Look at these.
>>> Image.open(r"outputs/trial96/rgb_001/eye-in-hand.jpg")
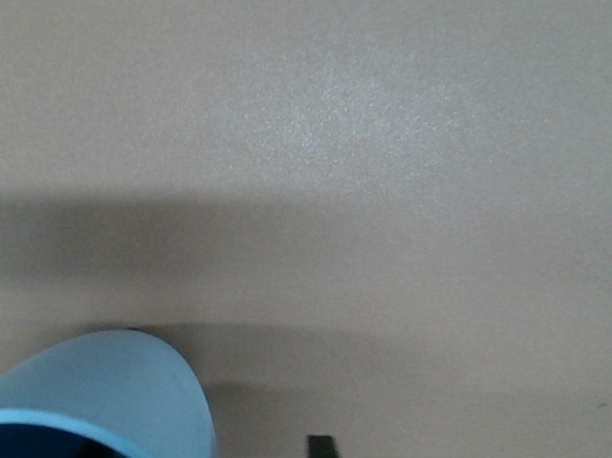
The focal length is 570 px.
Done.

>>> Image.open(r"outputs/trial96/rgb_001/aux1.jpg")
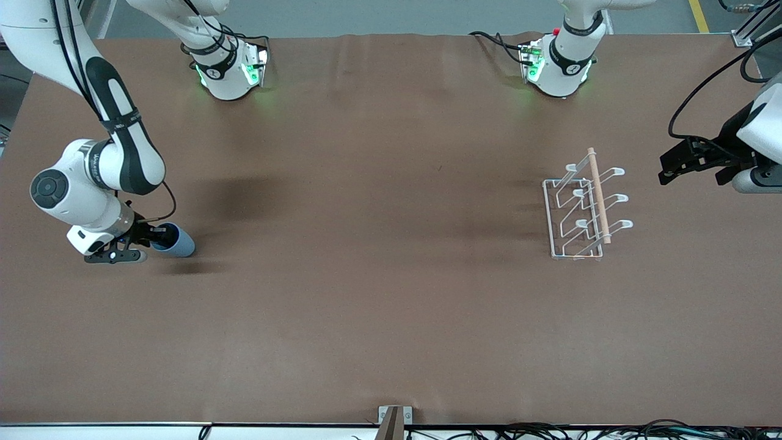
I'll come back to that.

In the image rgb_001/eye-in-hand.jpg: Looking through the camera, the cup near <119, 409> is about 12.6 cm away.
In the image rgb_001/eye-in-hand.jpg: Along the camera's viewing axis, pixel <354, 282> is 20.4 cm out.
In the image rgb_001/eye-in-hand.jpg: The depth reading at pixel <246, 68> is 19.3 cm.
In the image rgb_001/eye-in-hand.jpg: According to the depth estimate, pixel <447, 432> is 21.2 cm from the camera.
